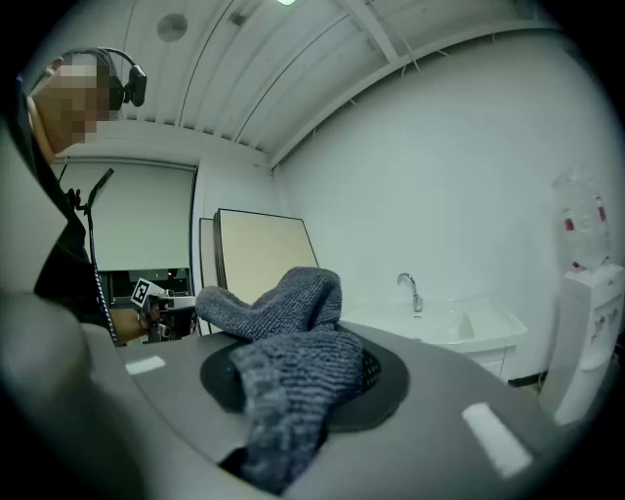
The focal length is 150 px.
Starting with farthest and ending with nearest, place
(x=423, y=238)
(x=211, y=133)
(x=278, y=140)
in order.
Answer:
1. (x=278, y=140)
2. (x=211, y=133)
3. (x=423, y=238)

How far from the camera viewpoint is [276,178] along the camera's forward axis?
6.794 feet

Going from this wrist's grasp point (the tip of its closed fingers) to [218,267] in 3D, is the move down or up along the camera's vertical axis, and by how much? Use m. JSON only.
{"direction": "down", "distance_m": 0.096}

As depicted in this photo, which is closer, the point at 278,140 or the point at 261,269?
the point at 261,269

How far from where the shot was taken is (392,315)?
1038 mm

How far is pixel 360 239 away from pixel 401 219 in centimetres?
38.5

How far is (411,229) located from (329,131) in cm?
144.5

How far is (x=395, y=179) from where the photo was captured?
1023mm

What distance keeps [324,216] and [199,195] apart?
138.2cm

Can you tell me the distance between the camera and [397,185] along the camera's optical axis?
1.015 m

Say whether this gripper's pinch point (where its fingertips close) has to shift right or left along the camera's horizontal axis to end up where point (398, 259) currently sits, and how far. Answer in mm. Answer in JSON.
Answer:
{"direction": "right", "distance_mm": 683}

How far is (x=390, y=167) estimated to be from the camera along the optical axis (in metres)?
1.047

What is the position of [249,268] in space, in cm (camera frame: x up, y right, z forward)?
(-15.0, -47.2, 107.6)

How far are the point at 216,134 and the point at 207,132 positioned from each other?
119mm

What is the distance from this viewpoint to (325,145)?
1.512 m

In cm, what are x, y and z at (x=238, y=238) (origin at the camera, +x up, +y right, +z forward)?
(7.9, -58.1, 111.4)

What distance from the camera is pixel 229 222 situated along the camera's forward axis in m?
1.119

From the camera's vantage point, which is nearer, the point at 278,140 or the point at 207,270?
the point at 207,270

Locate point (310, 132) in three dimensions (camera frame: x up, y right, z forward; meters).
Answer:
(1.570, -0.011, 1.680)

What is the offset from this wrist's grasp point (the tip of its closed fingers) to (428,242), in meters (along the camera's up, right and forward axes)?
(0.095, 0.837, 0.771)

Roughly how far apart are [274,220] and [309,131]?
119.5 cm

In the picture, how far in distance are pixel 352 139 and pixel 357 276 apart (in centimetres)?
138.1

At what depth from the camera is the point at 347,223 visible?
4.439ft

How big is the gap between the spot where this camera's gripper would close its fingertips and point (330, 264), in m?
1.402

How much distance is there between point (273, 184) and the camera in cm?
205.3

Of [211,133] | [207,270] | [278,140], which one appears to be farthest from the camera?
[278,140]

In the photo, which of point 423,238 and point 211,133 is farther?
point 211,133
